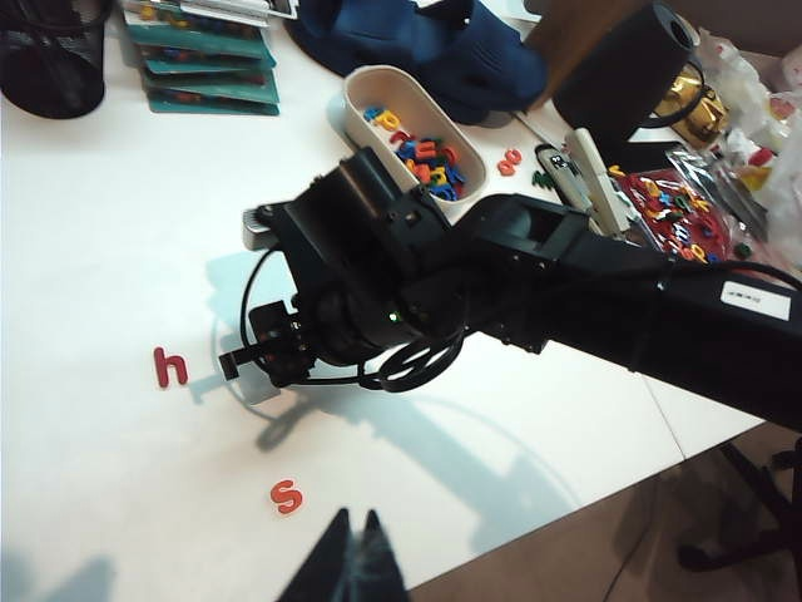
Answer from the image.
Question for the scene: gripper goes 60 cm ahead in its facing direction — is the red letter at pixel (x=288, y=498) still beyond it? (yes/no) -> no
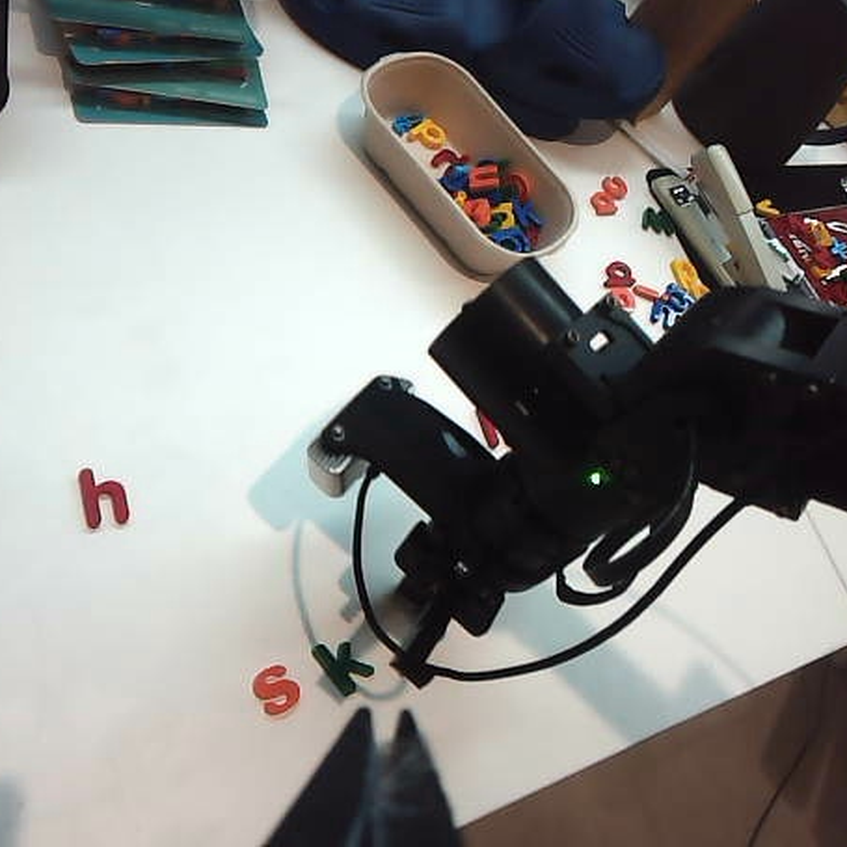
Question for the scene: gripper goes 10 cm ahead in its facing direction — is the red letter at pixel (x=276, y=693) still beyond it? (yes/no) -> yes
